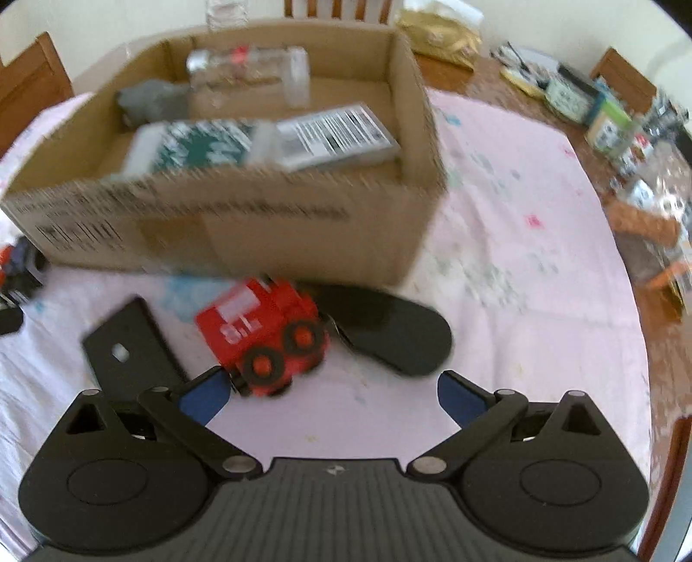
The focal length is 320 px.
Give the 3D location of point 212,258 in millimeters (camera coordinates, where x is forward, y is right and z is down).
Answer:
(152, -62, -19)

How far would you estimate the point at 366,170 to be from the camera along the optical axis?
19.8 cm

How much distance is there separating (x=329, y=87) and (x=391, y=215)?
0.741 ft

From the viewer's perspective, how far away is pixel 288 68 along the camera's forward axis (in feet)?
0.634

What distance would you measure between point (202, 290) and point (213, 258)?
0.093ft

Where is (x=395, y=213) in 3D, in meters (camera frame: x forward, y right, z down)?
(0.117, 0.023, -0.031)

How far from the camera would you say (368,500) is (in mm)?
47

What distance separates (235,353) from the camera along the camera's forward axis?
5.12 inches

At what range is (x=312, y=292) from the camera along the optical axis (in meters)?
0.165

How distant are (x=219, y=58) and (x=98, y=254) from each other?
208 mm

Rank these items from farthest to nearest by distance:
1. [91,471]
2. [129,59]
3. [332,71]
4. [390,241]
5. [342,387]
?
[332,71], [129,59], [342,387], [390,241], [91,471]

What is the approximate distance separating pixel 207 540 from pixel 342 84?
338mm

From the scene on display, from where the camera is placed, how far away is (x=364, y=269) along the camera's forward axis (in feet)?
0.504

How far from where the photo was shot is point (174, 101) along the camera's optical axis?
18.7 cm

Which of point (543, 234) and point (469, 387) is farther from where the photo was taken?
point (543, 234)

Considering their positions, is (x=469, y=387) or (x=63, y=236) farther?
(x=63, y=236)

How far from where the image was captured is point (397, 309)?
0.162 m

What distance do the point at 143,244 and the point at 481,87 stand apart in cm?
42.5

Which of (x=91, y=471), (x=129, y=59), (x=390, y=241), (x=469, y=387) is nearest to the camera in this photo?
(x=91, y=471)

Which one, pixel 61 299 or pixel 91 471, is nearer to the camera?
pixel 91 471

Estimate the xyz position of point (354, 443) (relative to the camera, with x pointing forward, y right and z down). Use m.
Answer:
(0.141, 0.009, 0.070)

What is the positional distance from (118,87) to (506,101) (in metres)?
0.439

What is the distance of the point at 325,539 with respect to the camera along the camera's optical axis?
38 millimetres
